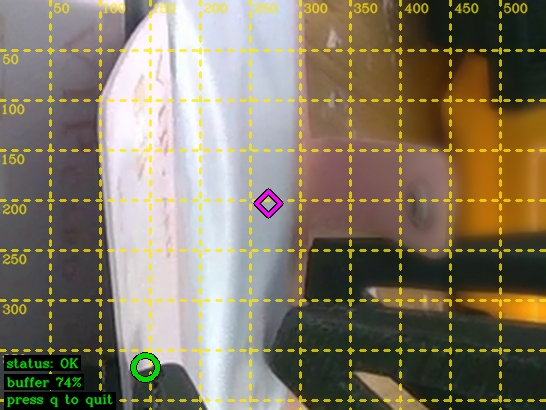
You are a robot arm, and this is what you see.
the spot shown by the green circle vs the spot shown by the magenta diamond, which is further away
The spot shown by the magenta diamond.
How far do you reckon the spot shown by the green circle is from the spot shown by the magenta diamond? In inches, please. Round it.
2 inches.
